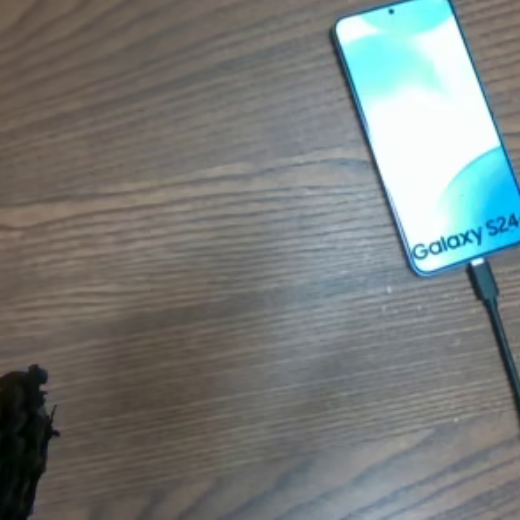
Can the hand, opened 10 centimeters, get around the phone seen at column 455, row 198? Yes
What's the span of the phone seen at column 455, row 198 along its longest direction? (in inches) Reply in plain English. Measured along its longest side, the phone seen at column 455, row 198 is about 6.1 inches.
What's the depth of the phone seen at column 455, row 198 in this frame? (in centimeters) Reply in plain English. The estimated depth of the phone seen at column 455, row 198 from the camera is 32.7 centimeters.
